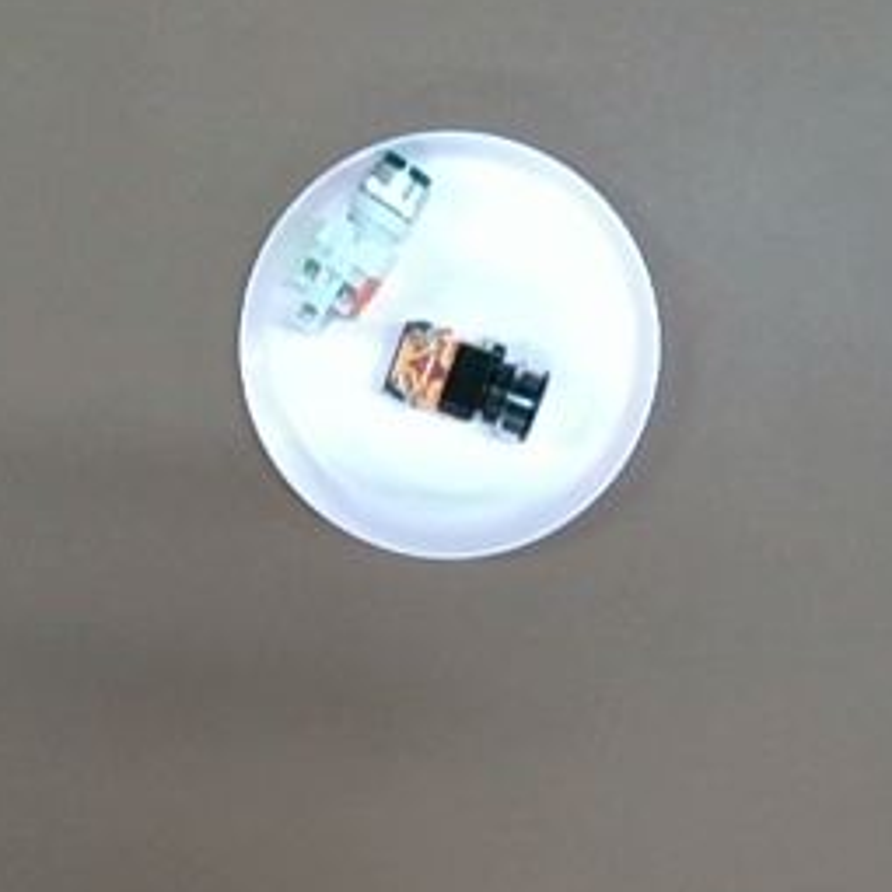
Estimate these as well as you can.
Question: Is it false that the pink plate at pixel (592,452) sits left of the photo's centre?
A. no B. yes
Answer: B

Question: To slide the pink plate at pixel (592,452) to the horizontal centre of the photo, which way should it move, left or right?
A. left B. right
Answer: A

